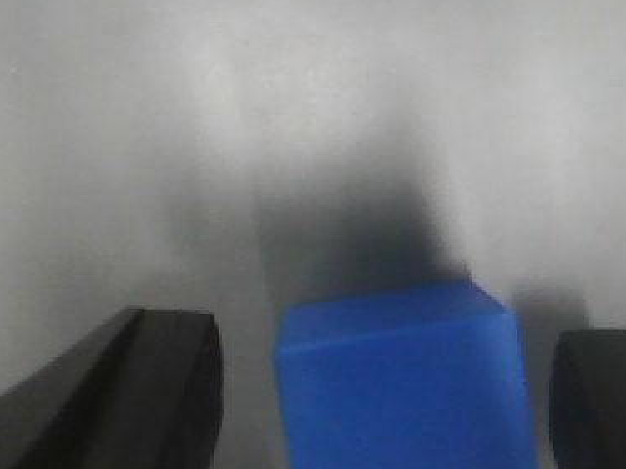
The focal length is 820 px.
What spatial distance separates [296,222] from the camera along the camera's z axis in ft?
0.511

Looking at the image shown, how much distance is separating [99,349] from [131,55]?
0.069 meters

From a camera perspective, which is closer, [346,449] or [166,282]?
[346,449]

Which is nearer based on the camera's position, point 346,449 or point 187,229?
point 346,449

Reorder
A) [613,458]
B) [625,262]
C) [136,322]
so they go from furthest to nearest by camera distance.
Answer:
[625,262] → [136,322] → [613,458]

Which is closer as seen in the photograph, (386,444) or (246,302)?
(386,444)

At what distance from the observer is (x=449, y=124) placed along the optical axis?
14.9 centimetres

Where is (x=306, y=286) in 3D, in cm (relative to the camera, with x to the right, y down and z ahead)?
(-0.1, 1.0, 15.6)

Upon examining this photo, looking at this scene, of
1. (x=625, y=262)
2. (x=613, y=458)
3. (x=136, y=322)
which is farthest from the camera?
(x=625, y=262)

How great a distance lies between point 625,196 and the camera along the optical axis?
14.5cm

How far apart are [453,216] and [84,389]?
0.078 metres

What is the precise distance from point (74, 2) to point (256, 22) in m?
0.033

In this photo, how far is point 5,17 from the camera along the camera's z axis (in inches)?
6.05

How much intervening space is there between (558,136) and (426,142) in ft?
0.078

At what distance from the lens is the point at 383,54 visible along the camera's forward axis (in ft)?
0.497

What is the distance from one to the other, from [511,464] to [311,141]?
2.65 inches

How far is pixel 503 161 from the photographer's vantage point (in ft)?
0.486

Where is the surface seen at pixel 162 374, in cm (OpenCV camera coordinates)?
(-1.8, 1.7, 10.6)

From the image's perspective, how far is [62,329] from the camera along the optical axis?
0.524 feet

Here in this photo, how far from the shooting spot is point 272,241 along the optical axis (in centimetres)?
15.6

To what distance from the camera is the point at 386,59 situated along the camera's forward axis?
0.496 feet

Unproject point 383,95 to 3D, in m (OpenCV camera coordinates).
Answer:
(0.013, -0.026, 0.152)

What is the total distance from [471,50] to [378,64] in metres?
0.017
